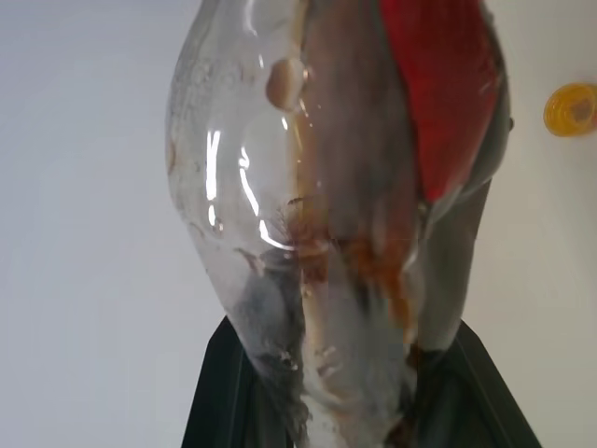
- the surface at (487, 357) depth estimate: 3 inches
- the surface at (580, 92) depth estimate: 8 inches
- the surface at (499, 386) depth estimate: 3 inches
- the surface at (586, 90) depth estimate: 8 inches
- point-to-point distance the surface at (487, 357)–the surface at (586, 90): 8 inches
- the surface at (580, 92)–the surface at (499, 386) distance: 9 inches
